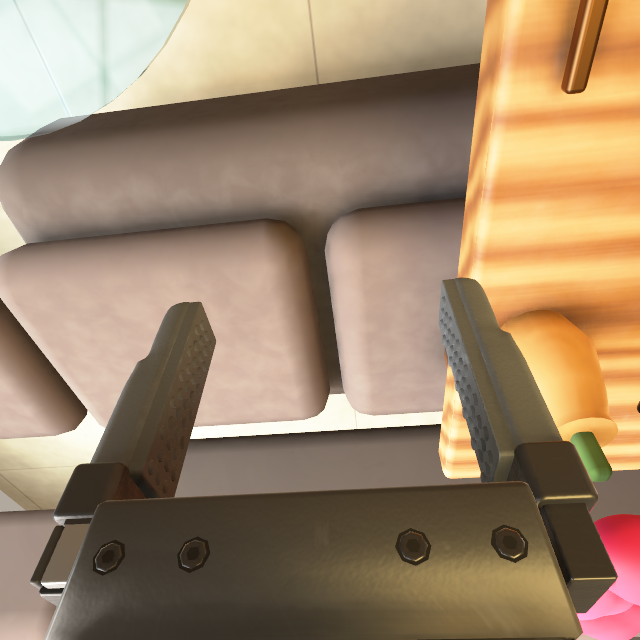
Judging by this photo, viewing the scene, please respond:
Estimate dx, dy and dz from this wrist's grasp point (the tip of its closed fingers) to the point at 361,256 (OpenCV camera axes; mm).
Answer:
(65, -98, 559)

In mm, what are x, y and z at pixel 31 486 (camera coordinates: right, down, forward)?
(-1548, 893, 2343)

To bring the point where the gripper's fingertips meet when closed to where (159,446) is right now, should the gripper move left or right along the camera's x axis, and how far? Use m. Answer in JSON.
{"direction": "left", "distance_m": 0.036}

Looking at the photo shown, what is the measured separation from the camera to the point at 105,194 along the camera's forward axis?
752 mm

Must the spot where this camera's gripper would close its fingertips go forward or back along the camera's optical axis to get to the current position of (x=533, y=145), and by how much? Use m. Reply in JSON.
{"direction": "forward", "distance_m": 0.218}

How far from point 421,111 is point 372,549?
0.747m

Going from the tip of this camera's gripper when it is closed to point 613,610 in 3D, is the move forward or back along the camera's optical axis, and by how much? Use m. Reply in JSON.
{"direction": "forward", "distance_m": 0.161}

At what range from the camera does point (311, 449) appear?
3.795 feet

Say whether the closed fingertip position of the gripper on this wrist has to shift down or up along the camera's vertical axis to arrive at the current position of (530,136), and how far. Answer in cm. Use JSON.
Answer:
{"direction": "up", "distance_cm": 14.2}

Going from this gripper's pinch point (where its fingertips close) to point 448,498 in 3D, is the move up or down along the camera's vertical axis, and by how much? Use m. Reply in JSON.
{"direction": "down", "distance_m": 0.029}

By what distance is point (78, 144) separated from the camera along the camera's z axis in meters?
0.757

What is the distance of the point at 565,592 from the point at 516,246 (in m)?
0.402

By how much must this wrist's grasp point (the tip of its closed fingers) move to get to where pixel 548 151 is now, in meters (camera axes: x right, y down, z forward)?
(0.183, -0.133, 0.221)

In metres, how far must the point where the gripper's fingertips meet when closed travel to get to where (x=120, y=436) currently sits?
0.063

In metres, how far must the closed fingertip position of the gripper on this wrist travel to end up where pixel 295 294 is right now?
0.624

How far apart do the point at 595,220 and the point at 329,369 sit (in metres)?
0.713

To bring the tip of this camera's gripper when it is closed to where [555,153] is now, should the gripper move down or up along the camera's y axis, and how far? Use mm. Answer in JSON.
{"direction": "up", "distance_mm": 132}

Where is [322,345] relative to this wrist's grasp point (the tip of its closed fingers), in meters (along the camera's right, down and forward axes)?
(0.005, 0.055, 0.771)

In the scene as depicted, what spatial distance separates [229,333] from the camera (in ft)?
2.609

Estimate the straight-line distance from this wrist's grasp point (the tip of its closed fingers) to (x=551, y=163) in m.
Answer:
0.322
